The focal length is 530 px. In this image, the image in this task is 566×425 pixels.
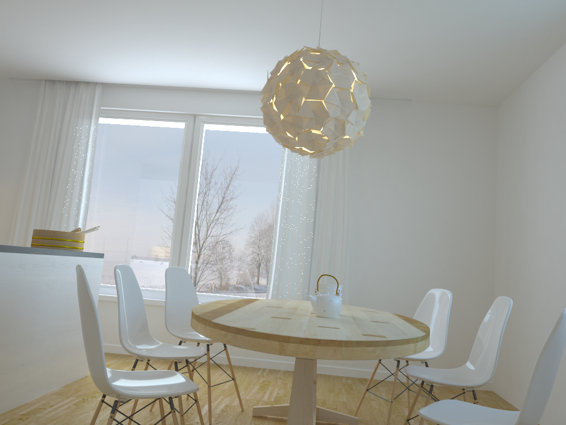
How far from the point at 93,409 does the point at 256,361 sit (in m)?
2.04

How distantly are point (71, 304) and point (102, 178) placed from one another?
2.04 metres

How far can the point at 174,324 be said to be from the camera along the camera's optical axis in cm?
356

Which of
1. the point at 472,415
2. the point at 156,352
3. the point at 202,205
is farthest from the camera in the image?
the point at 202,205

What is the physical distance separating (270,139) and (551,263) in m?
2.86

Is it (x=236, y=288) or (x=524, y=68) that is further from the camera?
(x=236, y=288)

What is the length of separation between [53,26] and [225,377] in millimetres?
3203

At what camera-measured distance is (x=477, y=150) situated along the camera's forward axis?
523 centimetres

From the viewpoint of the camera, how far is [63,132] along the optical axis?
548 cm

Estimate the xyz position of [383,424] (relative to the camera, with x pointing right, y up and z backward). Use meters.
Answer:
(0.66, -1.38, -3.57)

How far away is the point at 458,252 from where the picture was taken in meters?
5.14

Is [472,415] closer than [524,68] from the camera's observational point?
Yes

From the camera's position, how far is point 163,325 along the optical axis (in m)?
5.27

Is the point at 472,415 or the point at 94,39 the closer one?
the point at 472,415

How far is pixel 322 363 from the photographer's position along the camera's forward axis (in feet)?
16.8

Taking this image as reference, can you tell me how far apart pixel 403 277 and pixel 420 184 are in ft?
3.00

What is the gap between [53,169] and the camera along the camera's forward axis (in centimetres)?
547

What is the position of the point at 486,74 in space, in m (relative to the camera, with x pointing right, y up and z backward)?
(1.72, 1.17, -4.45)

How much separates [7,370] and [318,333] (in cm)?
212

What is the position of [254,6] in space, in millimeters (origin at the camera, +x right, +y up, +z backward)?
(-196, 1413, -3590)

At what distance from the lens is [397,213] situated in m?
5.22

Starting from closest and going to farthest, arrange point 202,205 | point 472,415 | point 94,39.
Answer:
point 472,415 → point 94,39 → point 202,205

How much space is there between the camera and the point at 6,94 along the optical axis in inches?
223
